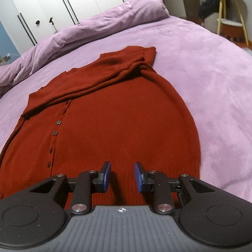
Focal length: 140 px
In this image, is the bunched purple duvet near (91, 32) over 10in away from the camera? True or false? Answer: True
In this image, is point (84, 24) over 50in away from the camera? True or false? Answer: False
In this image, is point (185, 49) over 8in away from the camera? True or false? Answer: True
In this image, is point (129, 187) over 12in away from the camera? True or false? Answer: False
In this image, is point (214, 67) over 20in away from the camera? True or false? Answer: False
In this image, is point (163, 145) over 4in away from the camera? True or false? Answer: True
